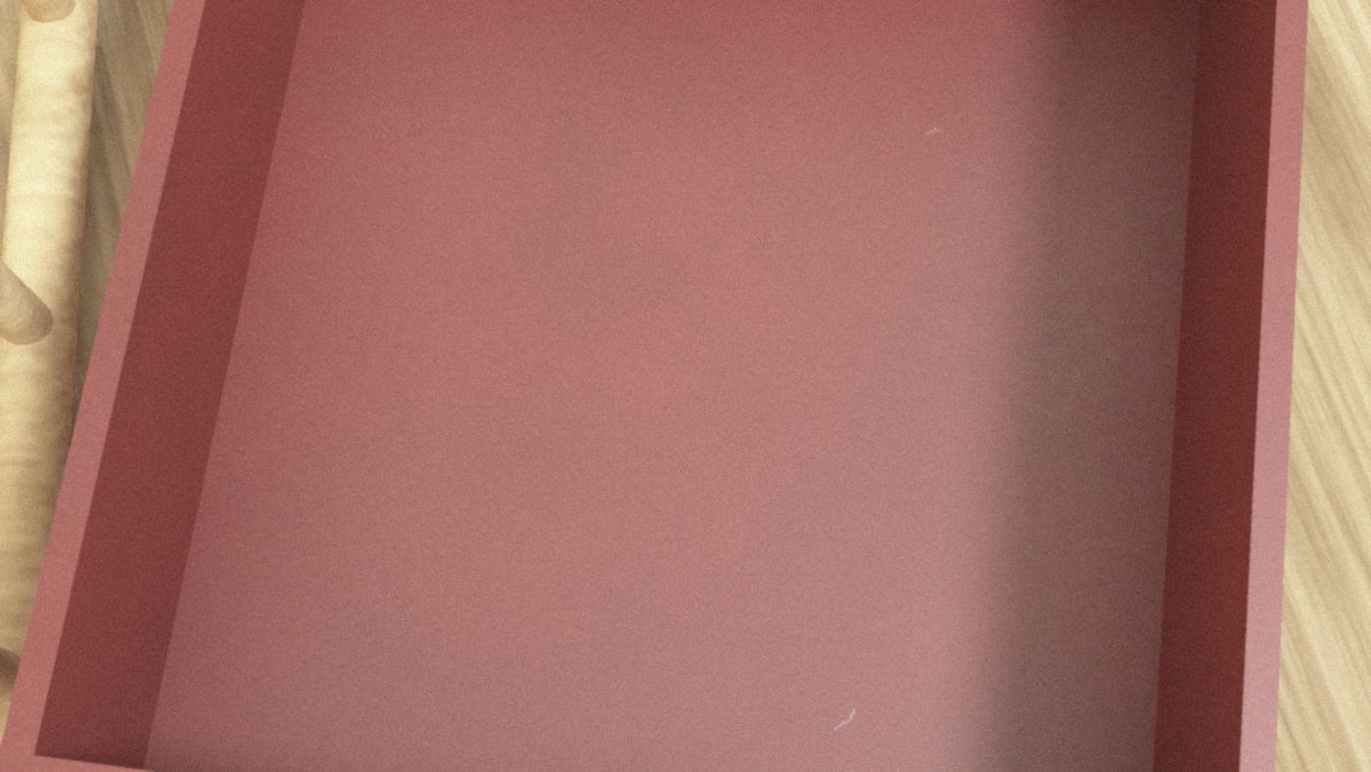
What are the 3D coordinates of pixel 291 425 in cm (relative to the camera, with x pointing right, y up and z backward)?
(-5.7, -0.6, -27.3)

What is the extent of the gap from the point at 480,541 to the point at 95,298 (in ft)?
0.229

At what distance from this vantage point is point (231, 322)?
10.80 inches

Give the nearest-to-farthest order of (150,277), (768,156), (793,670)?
(150,277)
(793,670)
(768,156)

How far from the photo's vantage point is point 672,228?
281 mm

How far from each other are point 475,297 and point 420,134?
28 millimetres

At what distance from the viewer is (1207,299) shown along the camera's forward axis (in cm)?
26.1

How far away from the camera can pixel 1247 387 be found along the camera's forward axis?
0.768 ft

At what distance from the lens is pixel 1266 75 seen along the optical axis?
9.60 inches

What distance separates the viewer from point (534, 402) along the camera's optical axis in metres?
0.274

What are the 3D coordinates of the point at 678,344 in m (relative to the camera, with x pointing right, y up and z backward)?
(-0.001, 0.006, -0.276)

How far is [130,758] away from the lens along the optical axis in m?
0.253

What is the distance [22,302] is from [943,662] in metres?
0.136

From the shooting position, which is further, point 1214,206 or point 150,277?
point 1214,206

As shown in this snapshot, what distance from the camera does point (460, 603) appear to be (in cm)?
26.5

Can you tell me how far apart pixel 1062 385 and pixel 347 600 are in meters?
0.107

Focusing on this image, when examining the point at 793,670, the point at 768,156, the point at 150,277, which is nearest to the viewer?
the point at 150,277

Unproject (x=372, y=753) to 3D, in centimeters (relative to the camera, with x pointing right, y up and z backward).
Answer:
(-4.3, -5.0, -25.9)

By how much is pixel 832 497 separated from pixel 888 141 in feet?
0.183

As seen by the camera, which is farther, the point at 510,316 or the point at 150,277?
the point at 510,316

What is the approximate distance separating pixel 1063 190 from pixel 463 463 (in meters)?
0.098

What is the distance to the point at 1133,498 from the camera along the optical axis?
0.883ft
